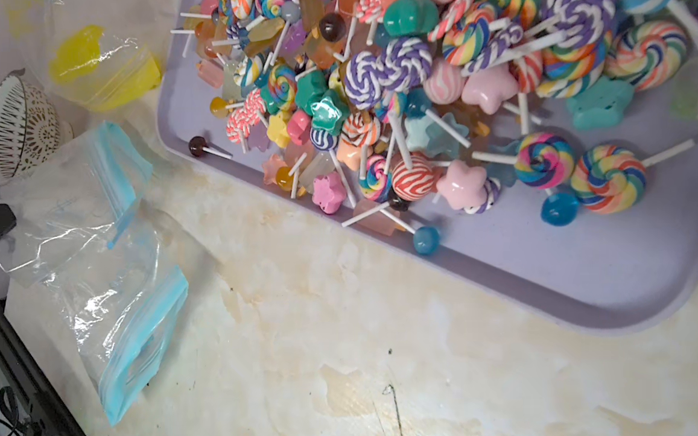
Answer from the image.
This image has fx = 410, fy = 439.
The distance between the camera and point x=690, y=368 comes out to 16.5 centimetres.
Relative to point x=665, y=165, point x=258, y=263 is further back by 12.5 centimetres.
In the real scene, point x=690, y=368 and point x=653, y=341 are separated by 1.5 centimetres, point to point.
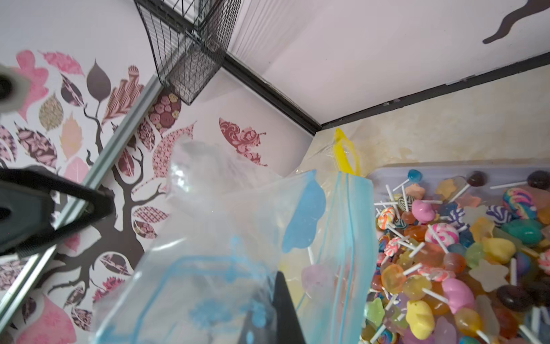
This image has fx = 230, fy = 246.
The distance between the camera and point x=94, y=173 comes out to 53.5 centimetres.
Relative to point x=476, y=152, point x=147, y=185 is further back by 33.0 centimetres.
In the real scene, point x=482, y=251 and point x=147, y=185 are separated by 65.0 centimetres, point to point.
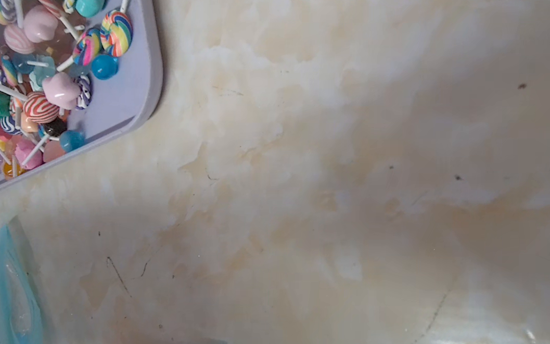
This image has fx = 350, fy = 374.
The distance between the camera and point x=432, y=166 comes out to 13.2 centimetres.
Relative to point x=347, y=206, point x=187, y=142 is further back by 5.7 centimetres.
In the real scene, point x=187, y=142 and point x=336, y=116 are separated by 9.8 centimetres, point to point.
